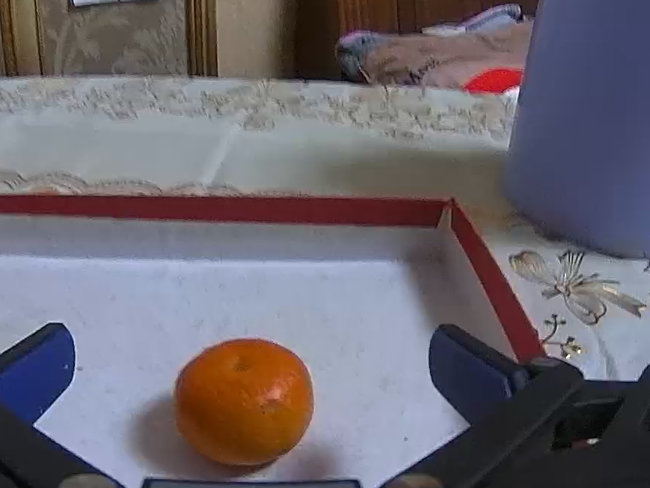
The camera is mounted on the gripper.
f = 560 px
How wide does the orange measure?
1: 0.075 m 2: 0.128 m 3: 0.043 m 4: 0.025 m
3
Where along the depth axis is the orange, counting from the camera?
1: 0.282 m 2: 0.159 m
2
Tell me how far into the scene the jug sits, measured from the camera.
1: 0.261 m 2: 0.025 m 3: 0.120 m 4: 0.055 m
1
